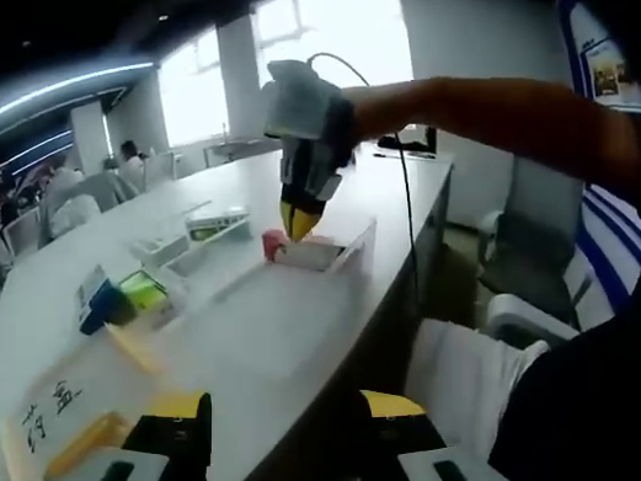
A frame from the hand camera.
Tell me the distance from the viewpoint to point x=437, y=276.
1493 mm
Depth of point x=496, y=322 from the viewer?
387 mm
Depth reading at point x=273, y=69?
174 mm
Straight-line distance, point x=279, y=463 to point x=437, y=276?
1550 mm
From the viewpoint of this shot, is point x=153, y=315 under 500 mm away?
yep
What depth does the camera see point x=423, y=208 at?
573 mm
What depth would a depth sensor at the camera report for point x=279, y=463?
142 mm
